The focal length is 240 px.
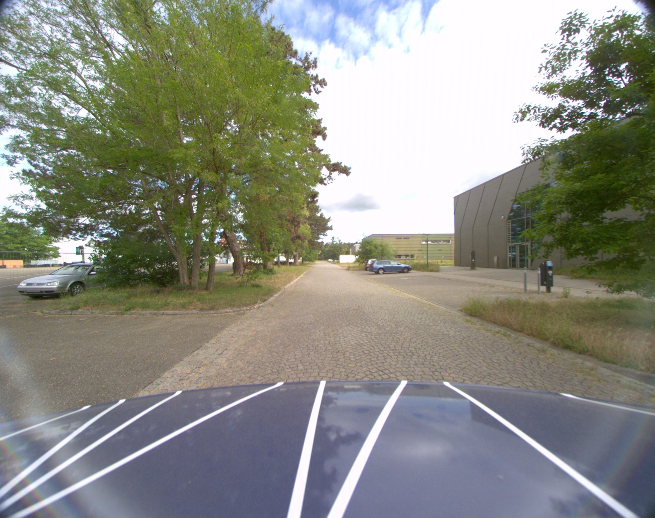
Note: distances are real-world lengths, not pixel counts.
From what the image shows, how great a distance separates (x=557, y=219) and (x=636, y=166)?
163cm

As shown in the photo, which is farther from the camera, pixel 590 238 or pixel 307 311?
pixel 307 311

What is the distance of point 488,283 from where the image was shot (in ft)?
48.6

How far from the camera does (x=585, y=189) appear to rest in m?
4.98

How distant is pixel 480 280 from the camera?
54.3ft

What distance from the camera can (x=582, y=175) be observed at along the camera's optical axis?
5.03 metres

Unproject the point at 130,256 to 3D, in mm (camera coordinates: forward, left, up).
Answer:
(8821, 7363, 91)

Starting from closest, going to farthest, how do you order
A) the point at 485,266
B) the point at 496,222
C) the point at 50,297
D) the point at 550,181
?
1. the point at 550,181
2. the point at 50,297
3. the point at 496,222
4. the point at 485,266

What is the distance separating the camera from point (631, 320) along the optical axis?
5.88 meters

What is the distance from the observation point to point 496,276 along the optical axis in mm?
18054

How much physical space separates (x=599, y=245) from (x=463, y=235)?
31.0 meters

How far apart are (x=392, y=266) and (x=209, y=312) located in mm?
20842

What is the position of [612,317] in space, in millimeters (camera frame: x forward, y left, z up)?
(5999, -6983, -1448)

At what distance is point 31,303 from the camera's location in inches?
369

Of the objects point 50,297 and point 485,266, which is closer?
point 50,297

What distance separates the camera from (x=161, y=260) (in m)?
9.41

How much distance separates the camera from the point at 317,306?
8664 millimetres

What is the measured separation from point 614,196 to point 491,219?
25.9 m

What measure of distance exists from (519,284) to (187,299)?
665 inches

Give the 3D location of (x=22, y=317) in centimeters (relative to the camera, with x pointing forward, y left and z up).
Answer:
(732, 956, -183)

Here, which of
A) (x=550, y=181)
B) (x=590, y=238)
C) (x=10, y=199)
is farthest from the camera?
(x=10, y=199)

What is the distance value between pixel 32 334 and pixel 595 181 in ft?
41.9

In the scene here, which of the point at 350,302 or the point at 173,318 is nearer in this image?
the point at 173,318
